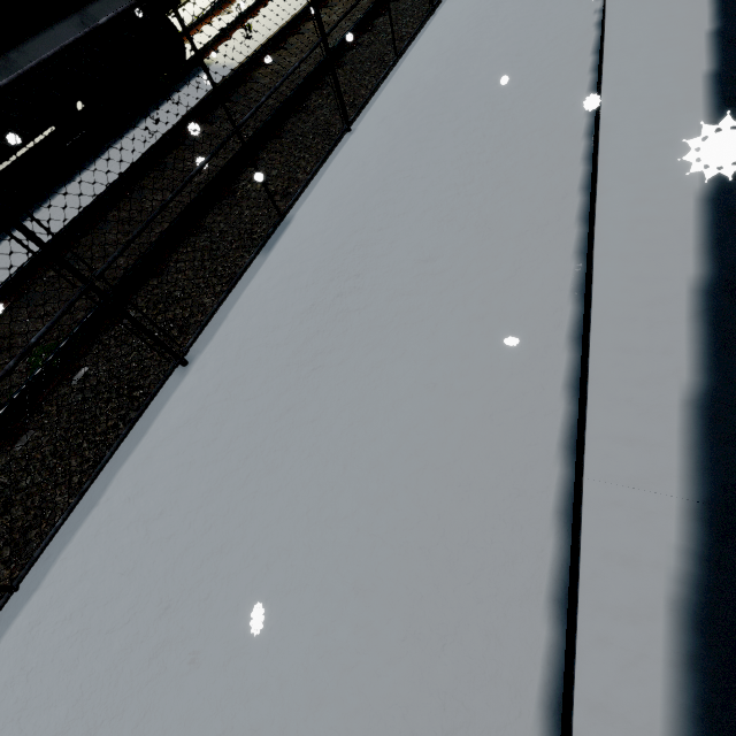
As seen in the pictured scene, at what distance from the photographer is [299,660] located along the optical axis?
7.70ft

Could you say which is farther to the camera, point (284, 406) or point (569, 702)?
point (284, 406)

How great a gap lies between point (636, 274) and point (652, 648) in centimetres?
230

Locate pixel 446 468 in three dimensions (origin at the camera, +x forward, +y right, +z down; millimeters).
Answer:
(2756, 590, 754)

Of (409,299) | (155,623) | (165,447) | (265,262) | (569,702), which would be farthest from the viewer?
(265,262)

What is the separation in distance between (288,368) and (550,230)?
3.01m

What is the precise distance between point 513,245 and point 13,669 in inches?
209

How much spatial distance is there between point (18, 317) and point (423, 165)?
5.44 metres

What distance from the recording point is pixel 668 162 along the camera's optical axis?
3.19 meters

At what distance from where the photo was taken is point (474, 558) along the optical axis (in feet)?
7.88

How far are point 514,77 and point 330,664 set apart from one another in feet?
24.6

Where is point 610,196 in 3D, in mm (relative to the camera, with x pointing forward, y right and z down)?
(3154, 2075, -1474)

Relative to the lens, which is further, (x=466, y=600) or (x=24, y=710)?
(x=24, y=710)

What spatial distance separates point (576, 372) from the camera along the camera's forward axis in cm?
289

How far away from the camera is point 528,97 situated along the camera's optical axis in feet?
17.3

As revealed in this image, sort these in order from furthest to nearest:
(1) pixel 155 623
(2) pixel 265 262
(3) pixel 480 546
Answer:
1. (2) pixel 265 262
2. (1) pixel 155 623
3. (3) pixel 480 546

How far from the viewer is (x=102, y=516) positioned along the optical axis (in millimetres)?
2967

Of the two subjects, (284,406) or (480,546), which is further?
(284,406)

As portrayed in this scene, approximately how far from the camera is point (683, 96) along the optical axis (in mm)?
3639

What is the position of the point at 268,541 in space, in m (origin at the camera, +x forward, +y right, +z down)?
(2.83, -0.77, 1.33)

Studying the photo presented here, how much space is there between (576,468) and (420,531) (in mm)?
1102

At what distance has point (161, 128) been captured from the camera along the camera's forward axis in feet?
24.1

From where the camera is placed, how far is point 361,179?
4555 millimetres
